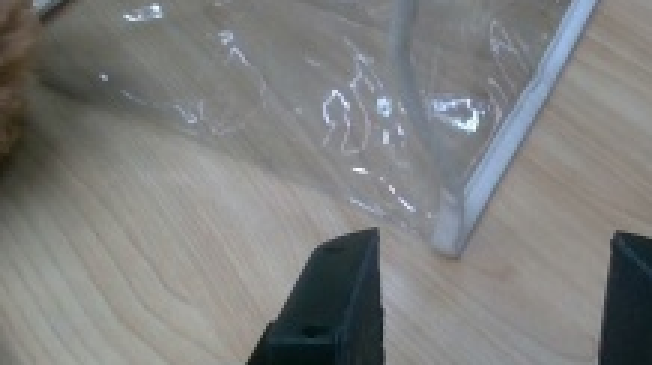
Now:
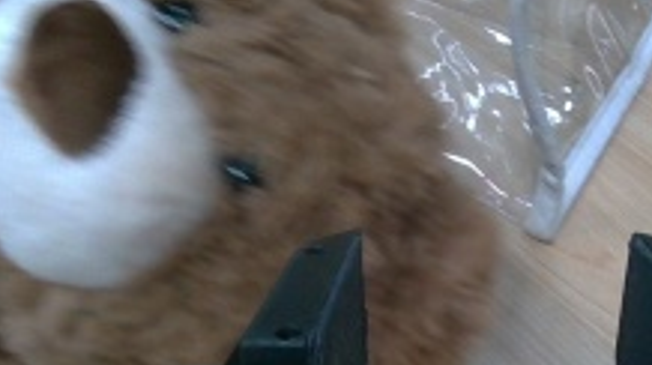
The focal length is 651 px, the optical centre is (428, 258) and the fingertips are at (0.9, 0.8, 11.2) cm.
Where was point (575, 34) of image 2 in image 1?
[478, 46]
